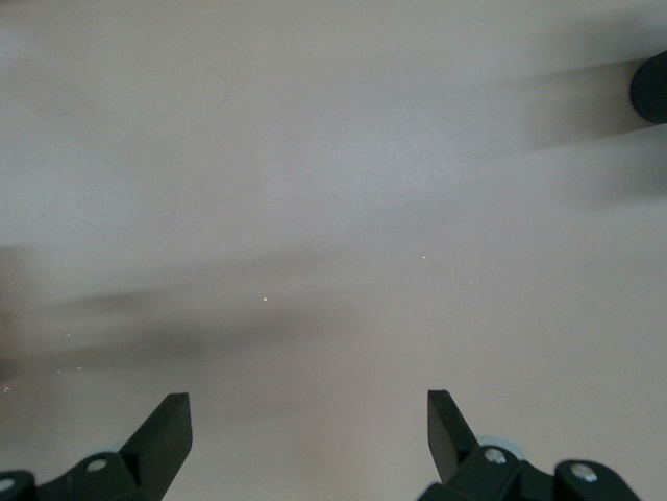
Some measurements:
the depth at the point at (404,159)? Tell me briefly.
The point at (404,159) sits about 58.7 centimeters away.
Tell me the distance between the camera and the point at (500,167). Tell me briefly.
Roughly 58.8 centimeters from the viewpoint.
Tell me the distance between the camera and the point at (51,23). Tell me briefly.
56.7 centimeters, roughly.
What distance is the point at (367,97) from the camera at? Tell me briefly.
The point at (367,97) sits about 57.7 centimeters away.
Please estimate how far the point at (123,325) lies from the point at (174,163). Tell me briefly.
I get 26.1 centimeters.
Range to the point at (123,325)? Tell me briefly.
About 61.9 centimeters.
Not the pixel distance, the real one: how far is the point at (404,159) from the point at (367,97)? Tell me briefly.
Approximately 10.3 centimeters.
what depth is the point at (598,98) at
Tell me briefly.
Its depth is about 57.6 centimeters.
